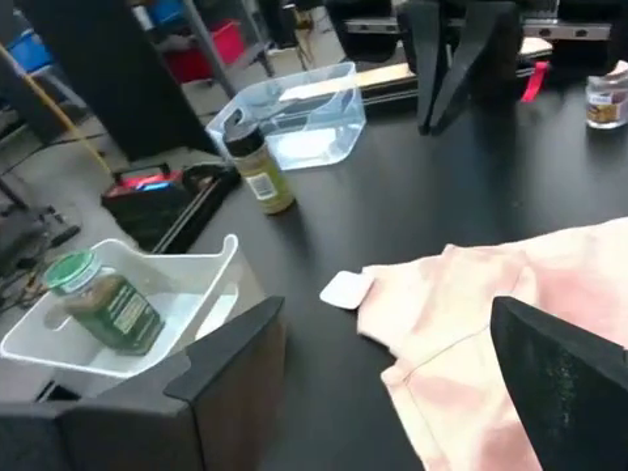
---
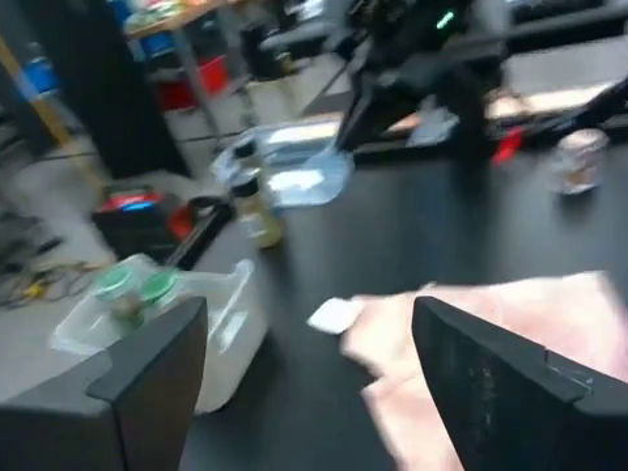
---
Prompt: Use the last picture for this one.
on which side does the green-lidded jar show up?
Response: Left.

